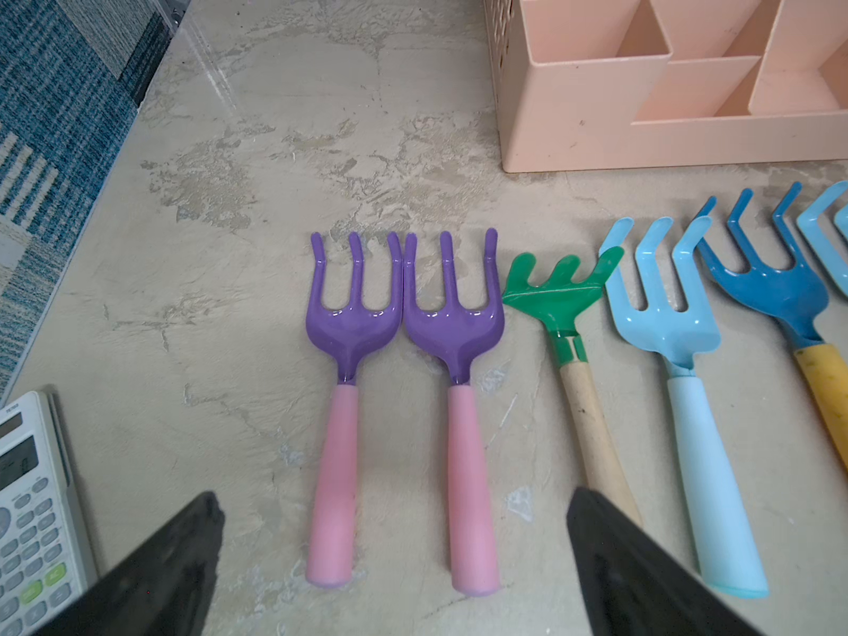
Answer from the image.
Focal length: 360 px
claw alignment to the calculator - 22.9 cm left, 13.5 cm down
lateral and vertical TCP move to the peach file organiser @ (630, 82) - 14.6 cm right, 10.6 cm up
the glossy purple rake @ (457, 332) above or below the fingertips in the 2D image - above
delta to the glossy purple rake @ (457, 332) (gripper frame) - 3.8 cm right, 3.9 cm down, 15.5 cm forward
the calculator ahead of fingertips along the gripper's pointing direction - 6.1 cm
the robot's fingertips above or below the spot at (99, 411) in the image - below
